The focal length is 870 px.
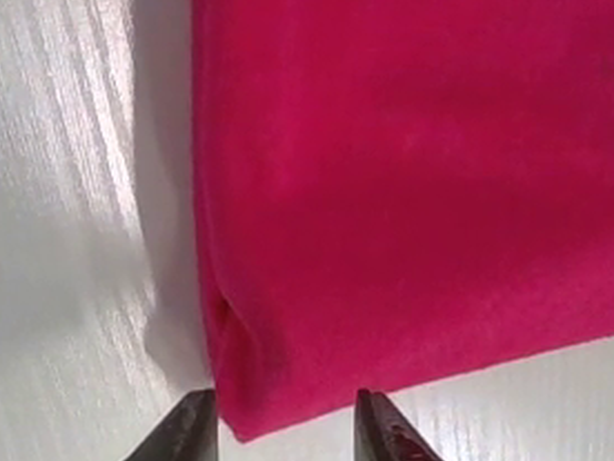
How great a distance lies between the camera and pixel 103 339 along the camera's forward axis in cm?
16.5

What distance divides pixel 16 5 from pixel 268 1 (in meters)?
0.042

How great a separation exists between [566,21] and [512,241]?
0.050 m

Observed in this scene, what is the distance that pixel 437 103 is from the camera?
18.1 centimetres

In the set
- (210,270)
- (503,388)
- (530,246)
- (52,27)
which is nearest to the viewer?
(52,27)

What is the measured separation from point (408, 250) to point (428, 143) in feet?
0.073

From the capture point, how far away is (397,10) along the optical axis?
0.561 ft

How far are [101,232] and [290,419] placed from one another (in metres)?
0.056

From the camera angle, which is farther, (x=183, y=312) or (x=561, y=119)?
(x=561, y=119)

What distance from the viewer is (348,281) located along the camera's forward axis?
17.6cm

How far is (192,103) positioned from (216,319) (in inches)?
1.63

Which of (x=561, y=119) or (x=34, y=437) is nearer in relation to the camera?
(x=34, y=437)

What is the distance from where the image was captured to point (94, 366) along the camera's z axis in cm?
16.5

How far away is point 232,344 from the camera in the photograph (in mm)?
170

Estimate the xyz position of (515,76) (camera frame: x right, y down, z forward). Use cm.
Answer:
(4.5, -3.3, 19.1)

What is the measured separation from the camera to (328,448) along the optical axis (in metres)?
0.203

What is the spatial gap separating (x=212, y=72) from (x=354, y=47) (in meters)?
0.029

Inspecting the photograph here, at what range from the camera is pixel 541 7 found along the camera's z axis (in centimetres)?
19.1

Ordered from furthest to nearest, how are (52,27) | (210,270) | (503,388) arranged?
(503,388)
(210,270)
(52,27)

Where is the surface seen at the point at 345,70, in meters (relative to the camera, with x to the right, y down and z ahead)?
(0.007, -0.030, 0.168)

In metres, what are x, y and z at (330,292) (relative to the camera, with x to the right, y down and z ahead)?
(0.005, 0.013, 0.174)

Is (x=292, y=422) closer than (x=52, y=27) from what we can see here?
No

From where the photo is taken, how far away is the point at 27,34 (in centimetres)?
14.4
